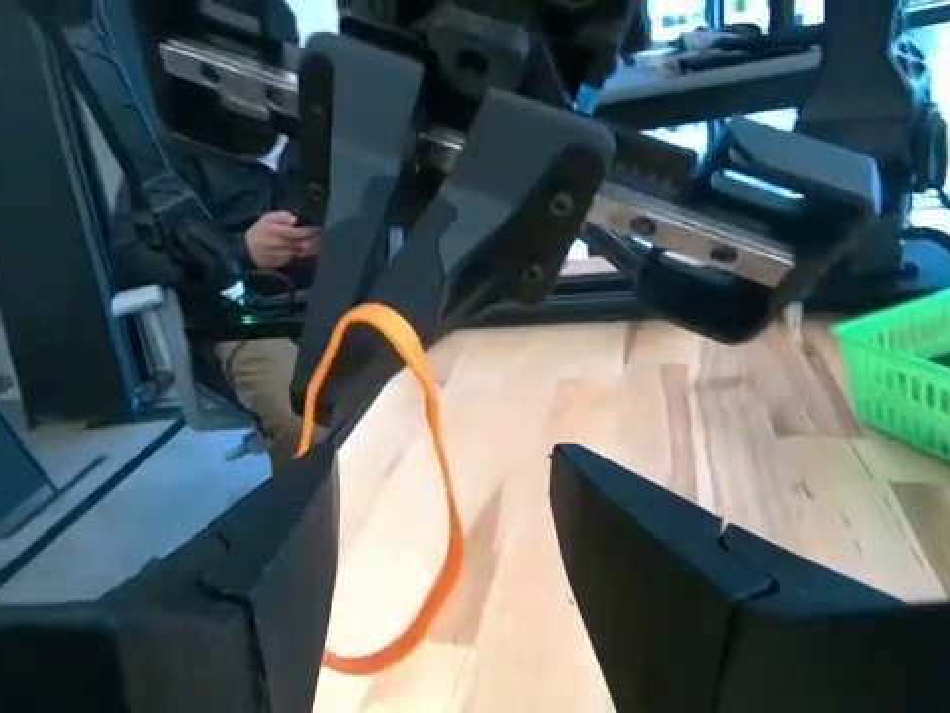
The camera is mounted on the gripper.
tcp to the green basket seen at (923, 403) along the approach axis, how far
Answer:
approximately 0.195 m
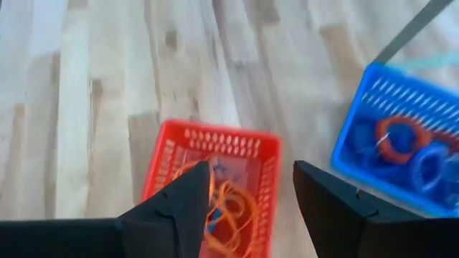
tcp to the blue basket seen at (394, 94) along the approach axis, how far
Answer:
approximately 0.142 m
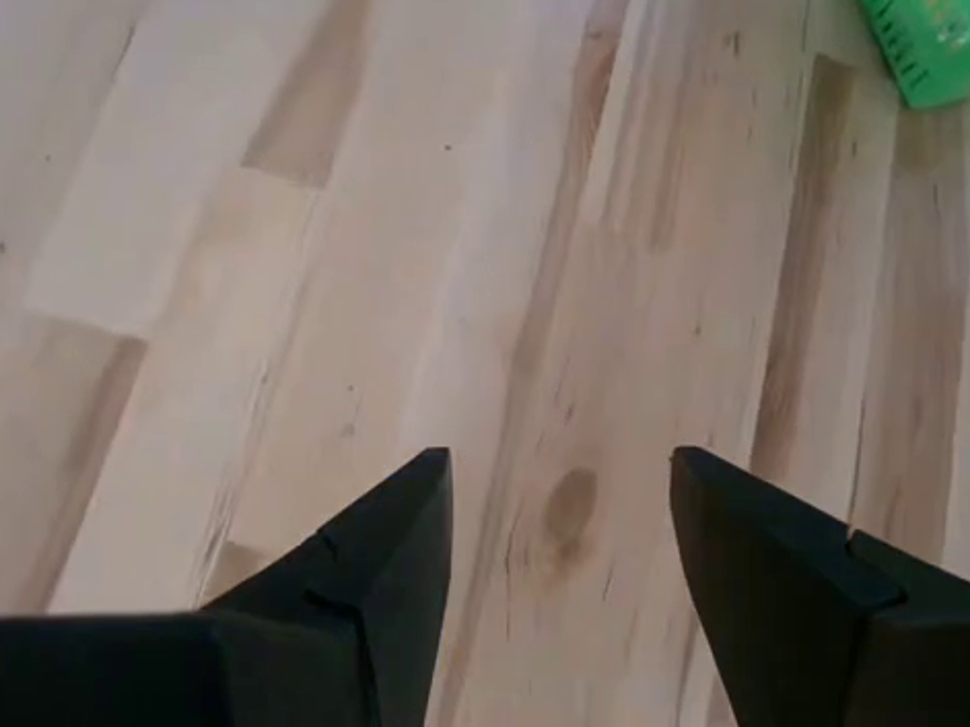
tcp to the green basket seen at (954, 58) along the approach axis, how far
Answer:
approximately 0.198 m
